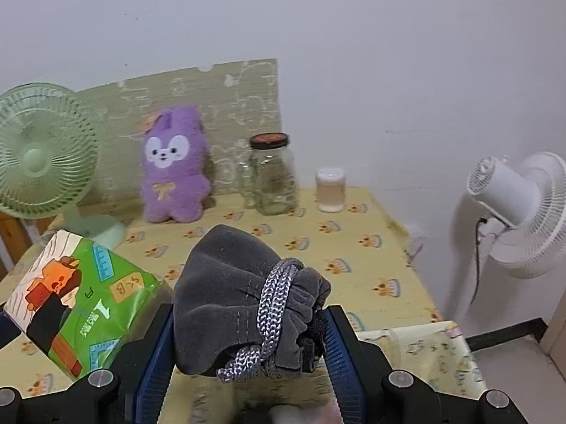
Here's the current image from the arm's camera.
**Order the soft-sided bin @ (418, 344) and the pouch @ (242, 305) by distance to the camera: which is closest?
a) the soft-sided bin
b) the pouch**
b

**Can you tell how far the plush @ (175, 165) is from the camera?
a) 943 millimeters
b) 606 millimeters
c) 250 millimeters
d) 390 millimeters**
b

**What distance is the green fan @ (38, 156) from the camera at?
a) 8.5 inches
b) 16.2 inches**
b

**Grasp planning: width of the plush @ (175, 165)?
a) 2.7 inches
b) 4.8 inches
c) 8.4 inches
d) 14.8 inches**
b

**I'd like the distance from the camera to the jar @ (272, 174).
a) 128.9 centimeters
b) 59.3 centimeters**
b

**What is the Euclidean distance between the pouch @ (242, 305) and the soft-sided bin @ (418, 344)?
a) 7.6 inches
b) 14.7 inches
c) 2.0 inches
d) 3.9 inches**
a

